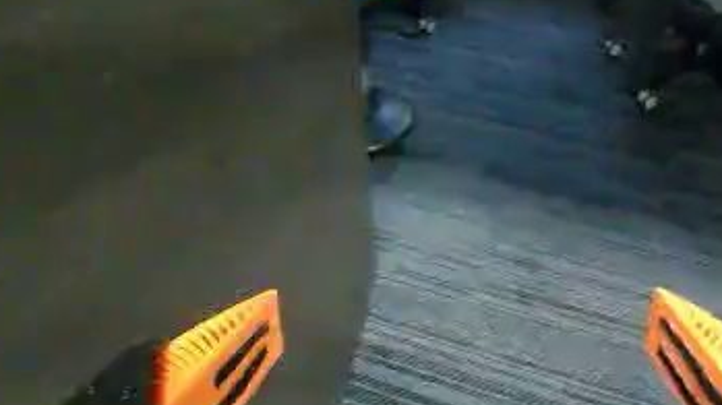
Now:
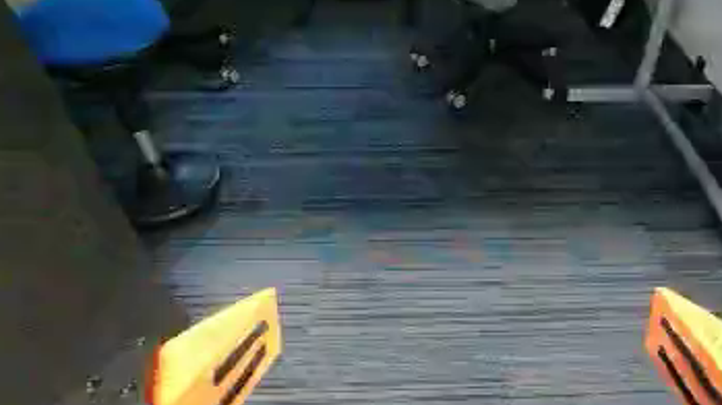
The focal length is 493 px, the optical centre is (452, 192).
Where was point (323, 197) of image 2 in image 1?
[501, 166]
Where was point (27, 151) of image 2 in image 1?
[336, 75]
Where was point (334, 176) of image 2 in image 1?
[513, 148]
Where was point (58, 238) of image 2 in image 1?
[334, 158]
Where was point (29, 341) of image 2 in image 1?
[304, 246]
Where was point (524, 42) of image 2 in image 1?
out of view
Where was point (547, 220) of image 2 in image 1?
out of view
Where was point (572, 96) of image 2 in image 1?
out of view
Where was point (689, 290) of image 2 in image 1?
out of view
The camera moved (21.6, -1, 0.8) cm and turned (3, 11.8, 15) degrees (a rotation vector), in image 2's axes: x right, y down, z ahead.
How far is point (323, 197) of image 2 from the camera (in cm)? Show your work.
Same point in image 1: (501, 166)
Lens distortion: small
Without the rotation = (501, 166) rotated by (-3, -11.8, -15) degrees = (395, 193)
Parallax in x = 395 − 323 = 72 px
Pixels from centre = 395 − 452 = -57 px
Depth = (focal length × move right − pixels from centre × move ahead) / parallax = (493 × 21.6 − (-57) × 0.8) / 72 = (10648.8 − (-45.6)) / 72 = 10694.4 / 72 = 148.5 cm
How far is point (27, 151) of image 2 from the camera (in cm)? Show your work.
Same point in image 1: (336, 75)
Lens distortion: small
Without the rotation = (336, 75) rotated by (-3, -11.8, -15) degrees = (199, 144)
Parallax in x = 199 − 27 = 172 px
Pixels from centre = 199 − 452 = -253 px
Depth = (focal length × move right − pixels from centre × move ahead) / parallax = (493 × 21.6 − (-253) × 0.8) / 172 = (10648.8 − (-202.4)) / 172 = 10851.2 / 172 = 63.1 cm
